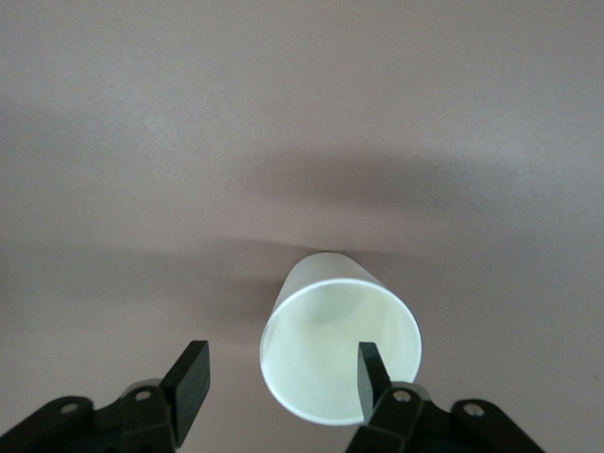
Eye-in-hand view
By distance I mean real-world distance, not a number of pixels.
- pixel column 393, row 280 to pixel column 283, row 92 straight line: 6 inches
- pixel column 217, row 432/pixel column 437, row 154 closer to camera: Pixel column 437, row 154
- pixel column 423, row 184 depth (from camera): 10 inches
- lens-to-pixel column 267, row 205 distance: 10 inches
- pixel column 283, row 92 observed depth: 9 inches
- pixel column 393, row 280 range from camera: 10 inches
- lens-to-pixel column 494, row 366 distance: 11 inches
